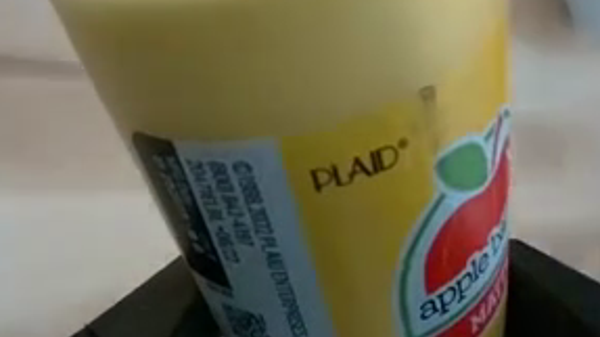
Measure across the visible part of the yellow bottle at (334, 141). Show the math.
Real size ≈ 4.1 cm
Edges: (134, 153), (508, 132)
Apparent size = √((508 − 134)² + (153 − 132)²) = 375 px
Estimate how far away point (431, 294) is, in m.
0.076
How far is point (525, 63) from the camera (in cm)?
42.8
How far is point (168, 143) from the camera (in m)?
0.068
